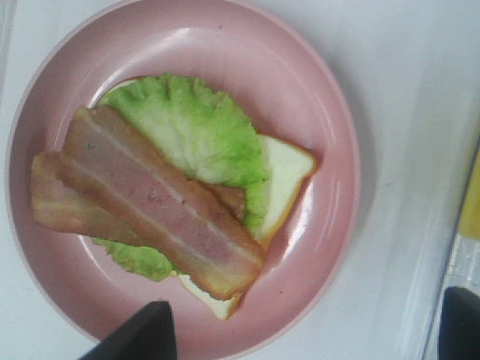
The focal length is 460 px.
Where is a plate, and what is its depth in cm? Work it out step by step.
Pixel: (230, 44)
Edge pixels: (8, 182), (359, 182)
Span in the image = 359 − 8 = 351 px
Actual span ≈ 20.1 cm
Distance = focal length × actual span ÷ span in the image = 460 × 20.1 ÷ 351 = 26.3 cm
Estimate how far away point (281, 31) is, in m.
0.251
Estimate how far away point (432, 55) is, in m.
0.274
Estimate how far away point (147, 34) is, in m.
0.274
